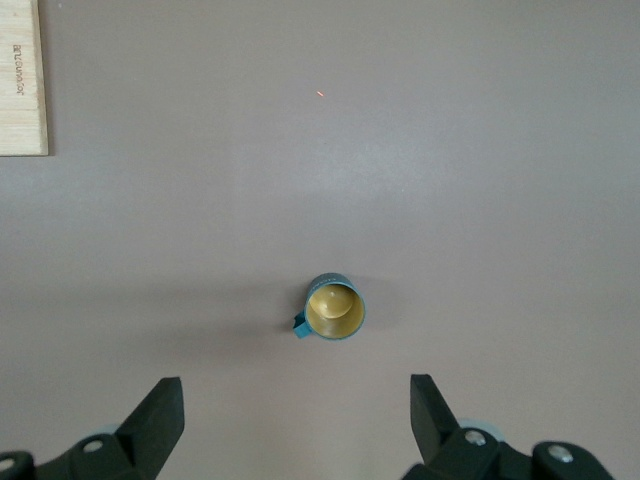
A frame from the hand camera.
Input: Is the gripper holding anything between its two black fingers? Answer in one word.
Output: No
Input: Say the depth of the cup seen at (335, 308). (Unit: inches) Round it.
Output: 23
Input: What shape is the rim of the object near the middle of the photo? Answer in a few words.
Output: round, like a circle
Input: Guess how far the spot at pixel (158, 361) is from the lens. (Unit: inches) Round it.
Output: 24
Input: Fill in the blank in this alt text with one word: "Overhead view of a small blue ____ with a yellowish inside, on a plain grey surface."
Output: mug
